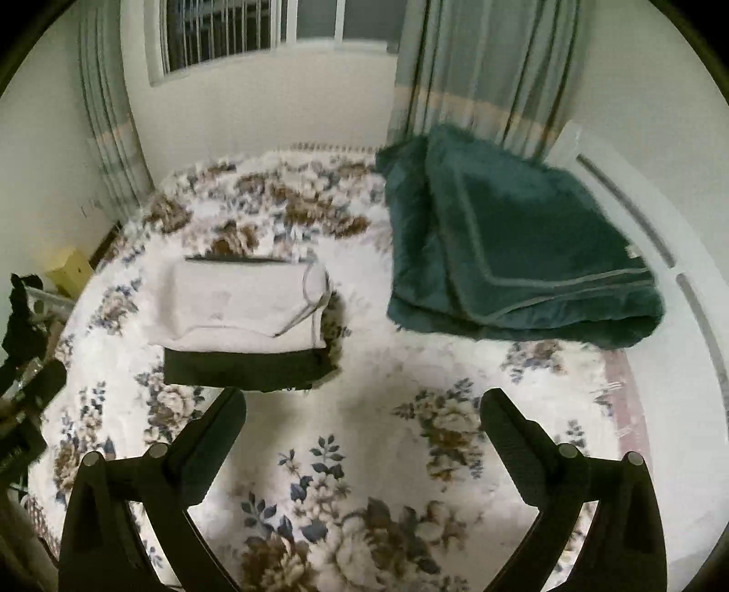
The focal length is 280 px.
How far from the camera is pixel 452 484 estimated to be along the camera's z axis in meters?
0.439

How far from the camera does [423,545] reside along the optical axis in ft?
1.213

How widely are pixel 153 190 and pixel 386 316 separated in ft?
6.340

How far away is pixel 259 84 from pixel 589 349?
176.4 cm

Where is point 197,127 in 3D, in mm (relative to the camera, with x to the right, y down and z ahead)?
(-959, -1048, 1198)

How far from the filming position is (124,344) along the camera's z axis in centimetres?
53.7

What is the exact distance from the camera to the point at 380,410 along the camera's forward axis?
1.707 ft

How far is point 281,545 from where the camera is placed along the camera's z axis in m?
0.343

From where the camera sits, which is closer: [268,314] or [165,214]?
[268,314]

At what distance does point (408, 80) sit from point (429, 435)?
1.326 metres

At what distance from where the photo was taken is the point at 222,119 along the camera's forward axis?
1.187 metres

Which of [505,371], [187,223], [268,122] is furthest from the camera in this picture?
[268,122]

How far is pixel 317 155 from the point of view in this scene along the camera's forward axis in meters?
1.108

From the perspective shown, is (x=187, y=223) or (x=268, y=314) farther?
(x=187, y=223)

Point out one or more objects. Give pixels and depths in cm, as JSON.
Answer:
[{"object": "folded dark green plush blanket", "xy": [514, 255], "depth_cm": 49.7}]

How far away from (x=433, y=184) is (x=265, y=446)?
2.023 ft

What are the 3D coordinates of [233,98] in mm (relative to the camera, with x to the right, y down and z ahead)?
(-693, -1115, 1095)

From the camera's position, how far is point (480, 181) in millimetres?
537
